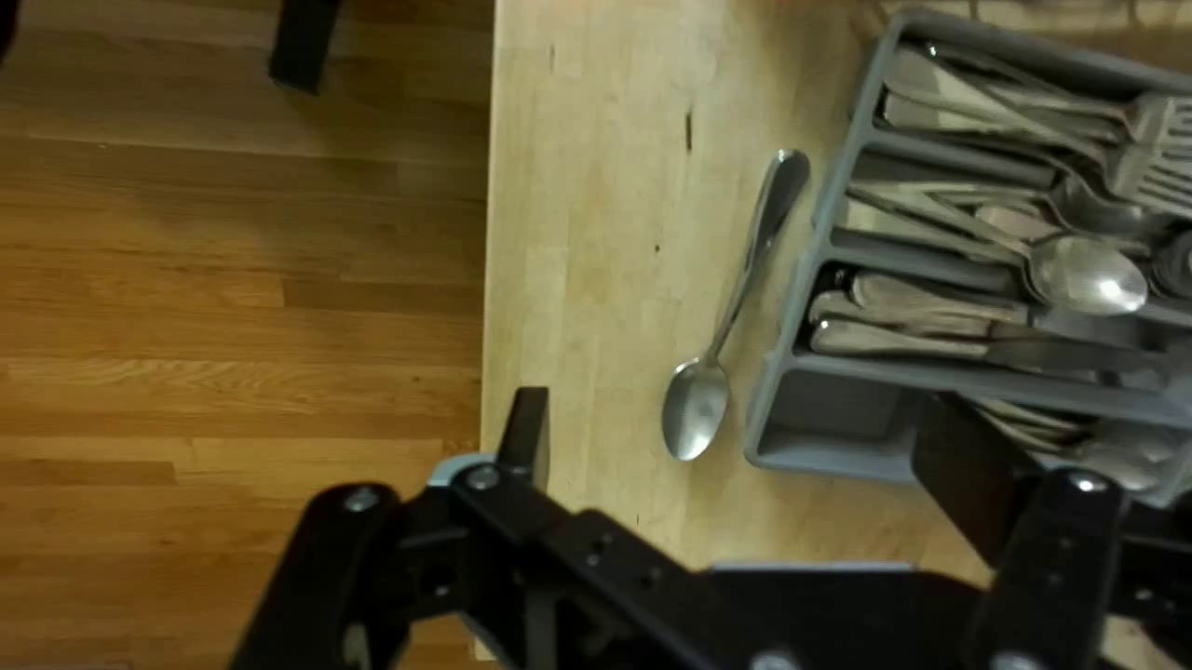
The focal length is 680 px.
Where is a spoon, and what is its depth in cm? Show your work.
Pixel: (732, 312)
Edge pixels: (676, 458), (784, 150)
Size in pixels = sqrt((784 - 676)^2 + (458 - 150)^2) = 326 px
Real size ≈ 19.4 cm
Distance from the camera = focal length * real size / size in pixels = 680 * 19.4 / 326 = 40.5 cm
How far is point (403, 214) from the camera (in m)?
1.234
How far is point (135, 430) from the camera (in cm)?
133.9
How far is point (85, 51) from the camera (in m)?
1.071
